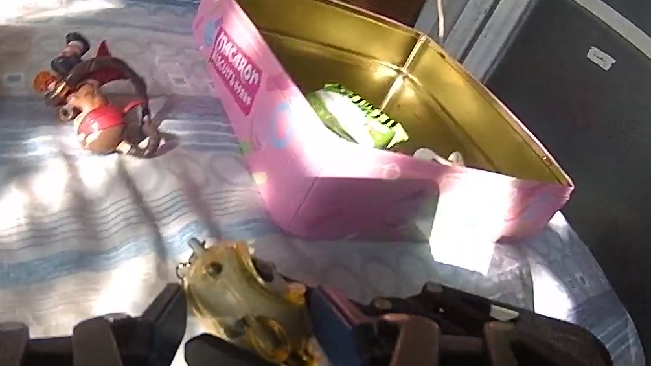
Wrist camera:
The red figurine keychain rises 0.042 metres from the bed.
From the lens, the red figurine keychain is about 0.265 metres away.
